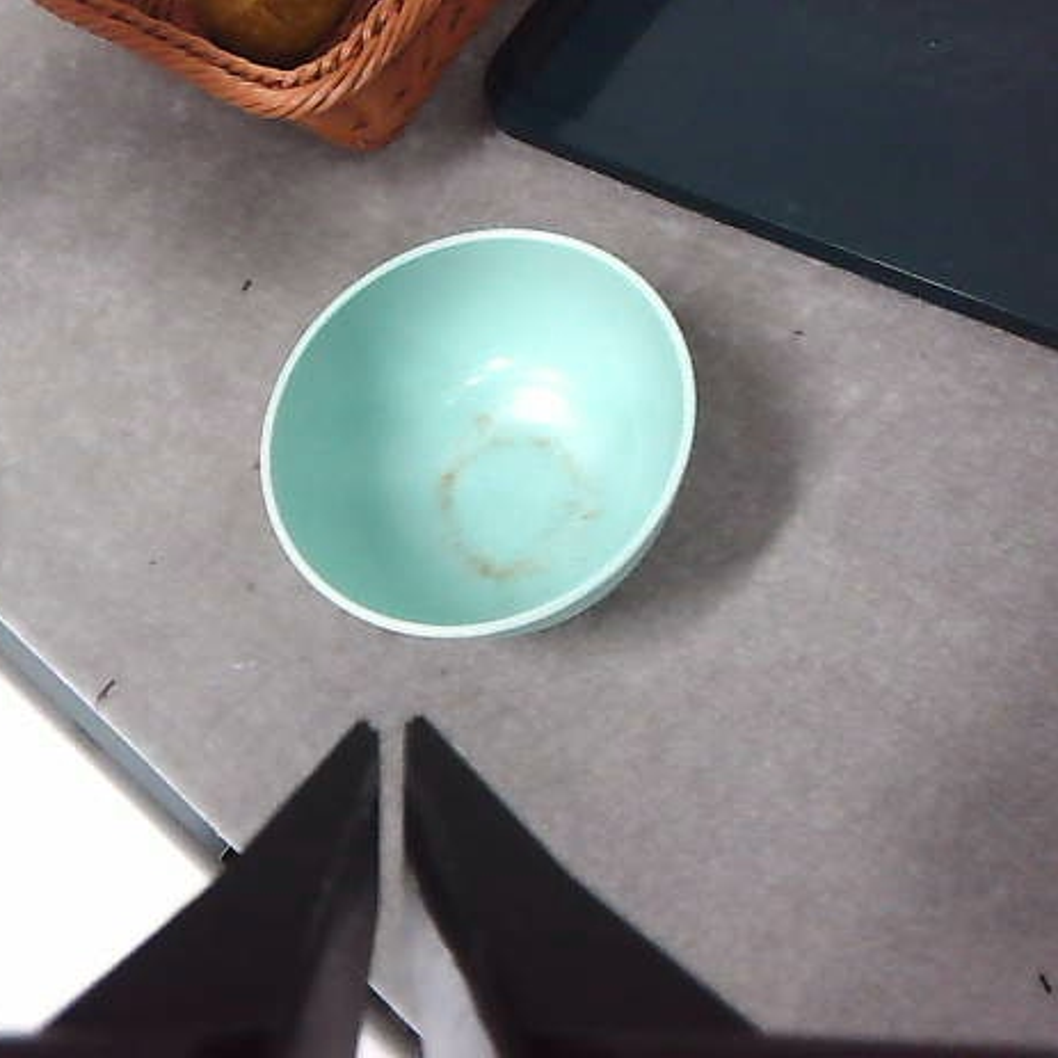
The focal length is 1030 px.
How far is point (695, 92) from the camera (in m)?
0.35
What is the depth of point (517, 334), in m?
0.32
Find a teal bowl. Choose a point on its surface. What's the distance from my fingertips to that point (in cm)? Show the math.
Where the fingertips would meet: pixel (394, 753), depth ≈ 12.3 cm
Teal bowl: pixel (476, 439), depth ≈ 33.2 cm
Ahead = object depth - fingertip depth = 33.2 - 12.3 = 20.9 cm
Right of the fingertips ≈ 2.8 cm
Down from the fingertips ≈ -5.1 cm
Total distance = √(ahead² + right² + down²) = √(20.9² + 2.8² + (-5.1)²) = 21.7 cm
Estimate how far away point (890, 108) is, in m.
0.33
